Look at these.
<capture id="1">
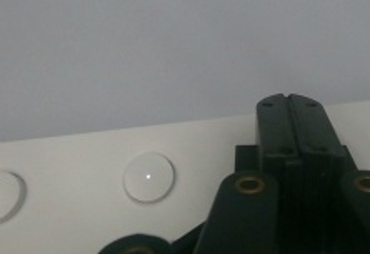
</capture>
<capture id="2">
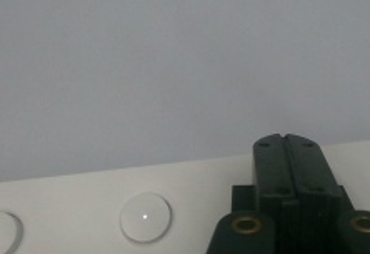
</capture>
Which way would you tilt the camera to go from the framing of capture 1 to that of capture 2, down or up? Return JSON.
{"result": "up"}

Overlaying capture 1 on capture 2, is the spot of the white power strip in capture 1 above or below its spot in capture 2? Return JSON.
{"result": "above"}

